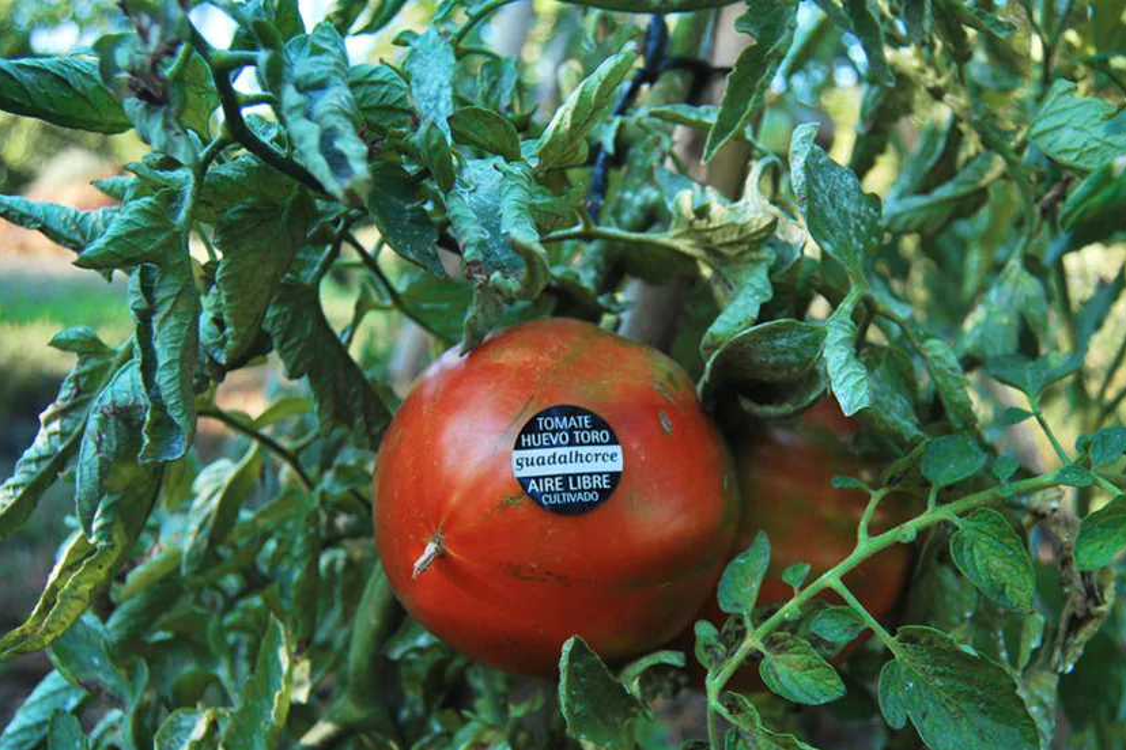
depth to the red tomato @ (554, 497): 52 cm.
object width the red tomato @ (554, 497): 12 cm.
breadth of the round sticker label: 3 cm.
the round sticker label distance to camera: 52 cm.
